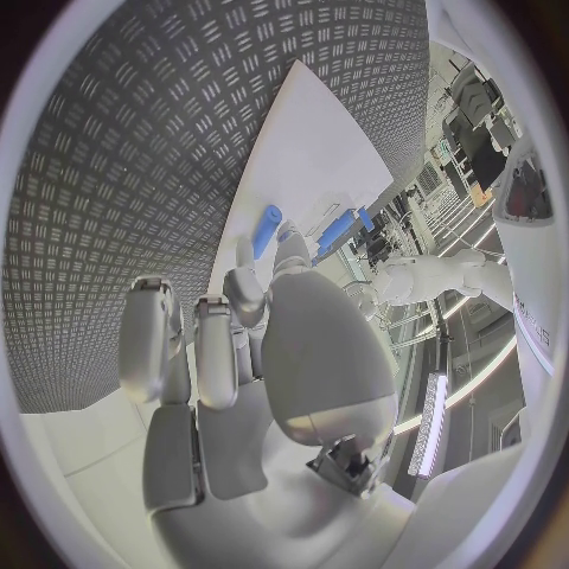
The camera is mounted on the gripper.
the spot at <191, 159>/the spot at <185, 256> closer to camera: the spot at <191, 159>
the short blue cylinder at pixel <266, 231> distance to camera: 12.9 centimetres
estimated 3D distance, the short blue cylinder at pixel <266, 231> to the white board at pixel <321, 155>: 6.7 centimetres
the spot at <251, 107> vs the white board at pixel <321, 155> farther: the white board at pixel <321, 155>
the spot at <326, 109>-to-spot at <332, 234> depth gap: 14.2 centimetres
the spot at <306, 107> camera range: 6.6 centimetres
